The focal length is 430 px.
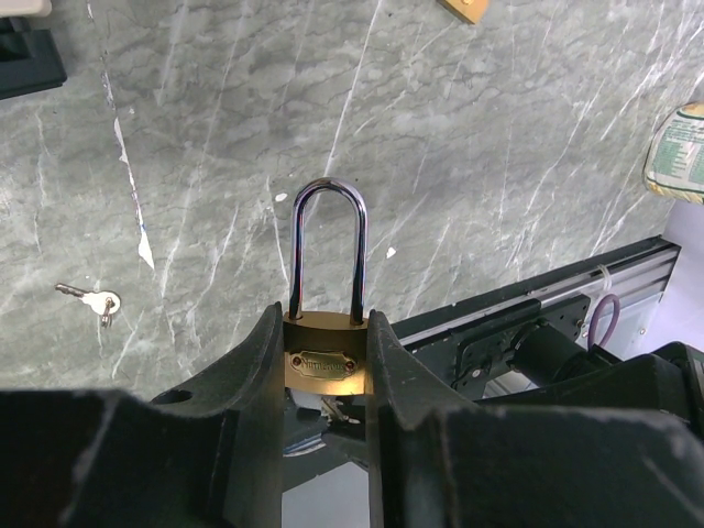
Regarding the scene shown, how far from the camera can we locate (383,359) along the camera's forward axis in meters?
0.097

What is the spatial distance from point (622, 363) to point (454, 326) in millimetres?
304

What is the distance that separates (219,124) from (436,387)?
0.693ft

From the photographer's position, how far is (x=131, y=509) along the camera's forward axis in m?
0.041

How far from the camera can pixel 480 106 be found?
323 millimetres

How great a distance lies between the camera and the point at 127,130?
0.223 metres

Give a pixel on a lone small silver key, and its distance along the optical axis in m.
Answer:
(94,299), 0.253 m

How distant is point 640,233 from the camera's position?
20.80 inches

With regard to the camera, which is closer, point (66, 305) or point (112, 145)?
point (112, 145)

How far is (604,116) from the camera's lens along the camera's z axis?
39.8 cm

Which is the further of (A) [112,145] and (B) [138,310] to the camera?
(B) [138,310]

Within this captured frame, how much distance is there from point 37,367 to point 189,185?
0.469 feet

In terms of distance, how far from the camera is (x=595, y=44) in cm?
35.2

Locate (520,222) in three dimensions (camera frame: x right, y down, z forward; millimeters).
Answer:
(161, -42, 407)

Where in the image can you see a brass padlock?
(322, 365)

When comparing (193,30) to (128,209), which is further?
(128,209)

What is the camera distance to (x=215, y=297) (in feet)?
0.951

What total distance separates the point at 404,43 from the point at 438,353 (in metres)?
0.283

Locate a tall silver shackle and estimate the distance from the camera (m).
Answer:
(328, 235), 0.311 m

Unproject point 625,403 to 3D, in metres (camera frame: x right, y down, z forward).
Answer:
(0.079, 0.039, 0.122)
